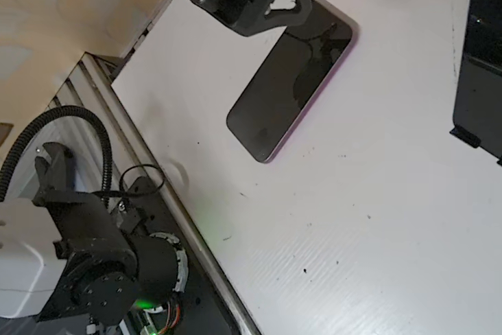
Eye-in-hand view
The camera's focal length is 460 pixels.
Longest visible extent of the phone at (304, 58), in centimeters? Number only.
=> 14.6
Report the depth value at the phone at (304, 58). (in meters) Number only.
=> 0.437
